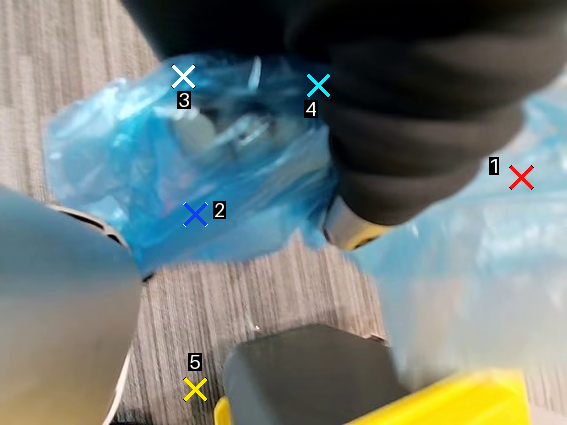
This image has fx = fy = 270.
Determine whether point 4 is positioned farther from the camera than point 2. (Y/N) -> N
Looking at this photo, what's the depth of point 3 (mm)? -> approximately 76 mm
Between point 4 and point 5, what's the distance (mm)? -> approximately 608 mm
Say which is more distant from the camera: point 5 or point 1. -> point 5
